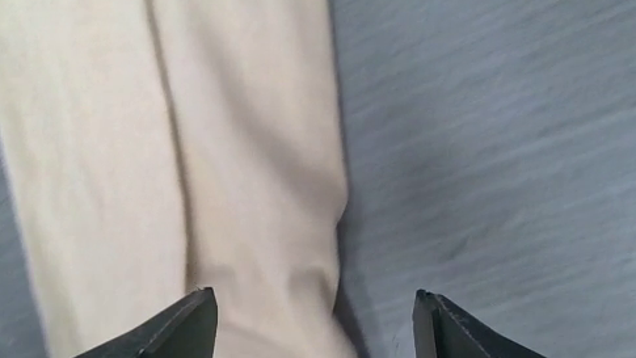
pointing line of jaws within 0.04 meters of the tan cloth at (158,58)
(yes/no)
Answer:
no
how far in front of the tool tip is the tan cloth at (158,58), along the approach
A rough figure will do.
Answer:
6 inches
